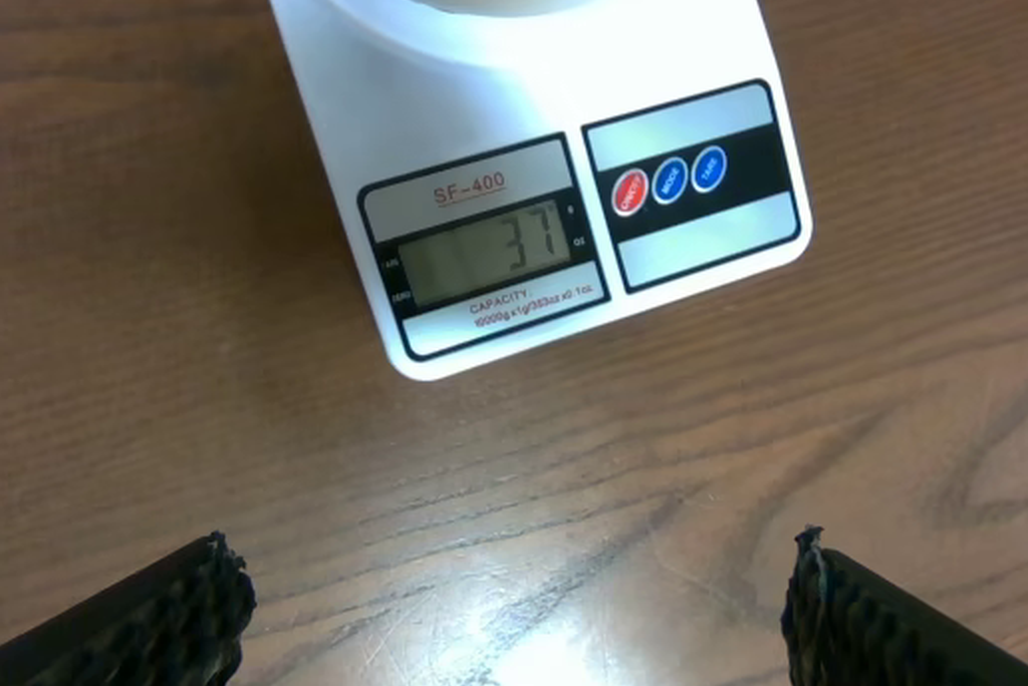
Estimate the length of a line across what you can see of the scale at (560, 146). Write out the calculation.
Real span ≈ 15.0 cm
Edge pixels: (335, 194), (771, 51)
Span in the image = √((771 - 335)² + (194 - 51)²) = 459 px
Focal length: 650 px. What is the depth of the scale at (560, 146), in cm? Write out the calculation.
Depth = focal length · real span / span in the image = 650 · 15.0 / 459 = 21.2 cm
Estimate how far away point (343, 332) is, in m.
0.211
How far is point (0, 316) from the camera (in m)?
0.193
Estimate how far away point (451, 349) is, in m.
0.204
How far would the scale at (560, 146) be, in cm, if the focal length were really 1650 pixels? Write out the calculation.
Depth = focal length · real span / span in the image = 1650 · 15.0 / 459 = 53.9 cm
